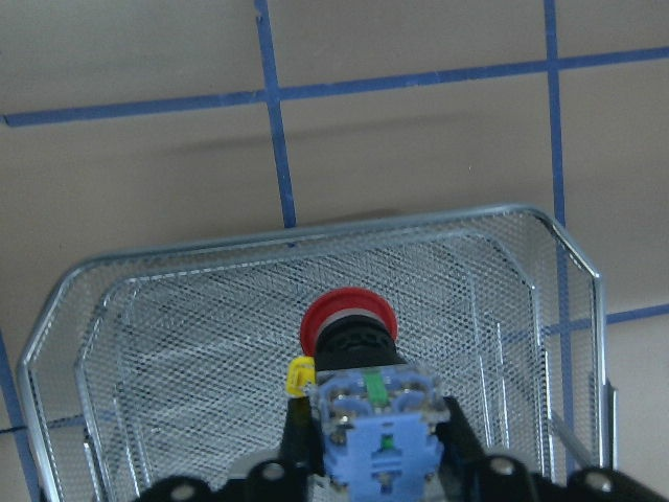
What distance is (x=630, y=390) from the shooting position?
46.9cm

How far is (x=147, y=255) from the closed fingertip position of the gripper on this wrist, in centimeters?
13.8

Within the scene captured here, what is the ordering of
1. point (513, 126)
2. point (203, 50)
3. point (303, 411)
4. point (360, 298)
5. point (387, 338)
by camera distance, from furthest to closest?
1. point (513, 126)
2. point (203, 50)
3. point (360, 298)
4. point (387, 338)
5. point (303, 411)

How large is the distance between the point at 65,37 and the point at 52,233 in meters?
0.146

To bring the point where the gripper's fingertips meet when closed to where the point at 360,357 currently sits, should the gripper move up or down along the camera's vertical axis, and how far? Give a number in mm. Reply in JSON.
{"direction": "up", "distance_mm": 21}

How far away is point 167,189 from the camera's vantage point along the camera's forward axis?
0.378 meters

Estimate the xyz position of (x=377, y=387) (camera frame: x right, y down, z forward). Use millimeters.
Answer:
(11, 40, 138)

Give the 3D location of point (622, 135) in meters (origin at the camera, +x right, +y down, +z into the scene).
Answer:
(0.251, -0.100, 0.429)

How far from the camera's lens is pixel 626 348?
46.1 centimetres

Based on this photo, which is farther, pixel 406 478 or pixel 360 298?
pixel 360 298

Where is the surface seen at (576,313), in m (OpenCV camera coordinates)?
(0.218, 0.061, 0.447)

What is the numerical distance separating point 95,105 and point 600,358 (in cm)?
37.4

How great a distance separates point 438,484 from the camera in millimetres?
139

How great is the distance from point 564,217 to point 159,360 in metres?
0.368

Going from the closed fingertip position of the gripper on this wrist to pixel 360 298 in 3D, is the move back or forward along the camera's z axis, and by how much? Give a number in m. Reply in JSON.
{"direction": "forward", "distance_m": 0.051}

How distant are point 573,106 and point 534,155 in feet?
0.177

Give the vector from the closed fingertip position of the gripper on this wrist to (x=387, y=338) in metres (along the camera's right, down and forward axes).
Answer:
(0.008, -0.024, 0.031)

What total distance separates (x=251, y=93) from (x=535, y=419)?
31.2 centimetres

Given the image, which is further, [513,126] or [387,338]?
[513,126]

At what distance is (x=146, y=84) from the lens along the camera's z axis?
36.5 centimetres

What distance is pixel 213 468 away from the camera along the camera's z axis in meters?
0.406

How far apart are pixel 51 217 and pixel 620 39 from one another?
49.2cm

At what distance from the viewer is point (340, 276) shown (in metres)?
0.402

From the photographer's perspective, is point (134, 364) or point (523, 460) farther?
point (134, 364)

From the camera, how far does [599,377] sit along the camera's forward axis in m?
0.245

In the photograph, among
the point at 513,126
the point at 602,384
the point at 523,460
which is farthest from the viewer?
the point at 513,126

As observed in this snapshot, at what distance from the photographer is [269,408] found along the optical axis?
407 millimetres
